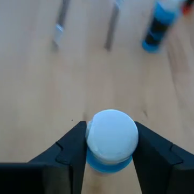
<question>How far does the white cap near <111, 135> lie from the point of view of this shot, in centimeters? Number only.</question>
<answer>8.7</answer>
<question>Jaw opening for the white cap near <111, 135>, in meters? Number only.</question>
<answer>0.026</answer>
